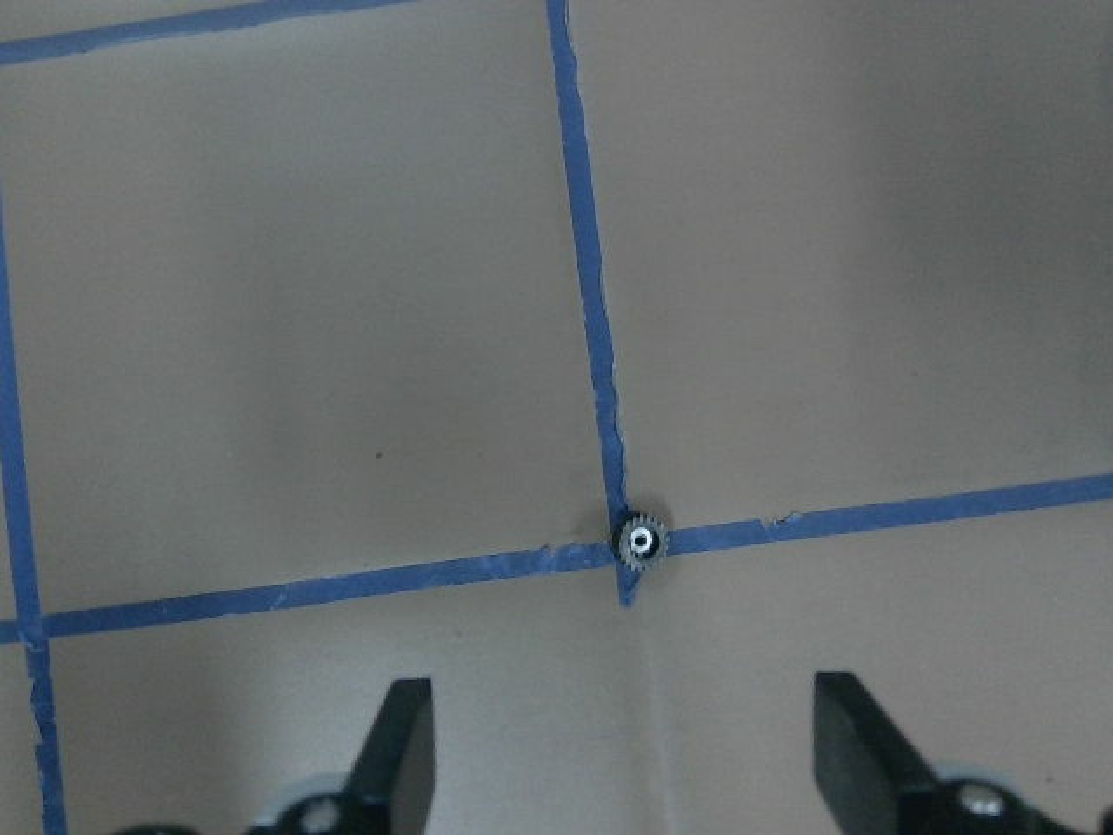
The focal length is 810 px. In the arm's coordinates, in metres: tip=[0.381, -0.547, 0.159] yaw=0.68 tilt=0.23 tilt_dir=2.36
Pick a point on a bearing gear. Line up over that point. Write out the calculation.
Bearing gear: at (640, 545)
Going straight down, the gripper lands at: (603, 608)
Error right in the picture ~ 0.014 m
Error up in the picture ~ 0.024 m
Picture right, in the arm's axes = (cos(yaw), sin(yaw)) = (cos(0.68), sin(0.68)) = (0.778, 0.629)
Picture up, in the arm's axes = (-sin(yaw), cos(yaw)) = (-0.629, 0.778)
Move = error right * picture right + error up * picture up = 0.014 * (0.778, 0.629) + 0.024 * (-0.629, 0.778) = (-0.004, 0.027) m
New position = tip + move = (0.381, -0.547) + (-0.004, 0.027) = (0.377, -0.520) m
Length of the move = sqrt((-0.004)**2 + 0.027**2) = 0.027 m
Lined up before moving (within 0.02 m)? 0.027 >= 0.02, so no
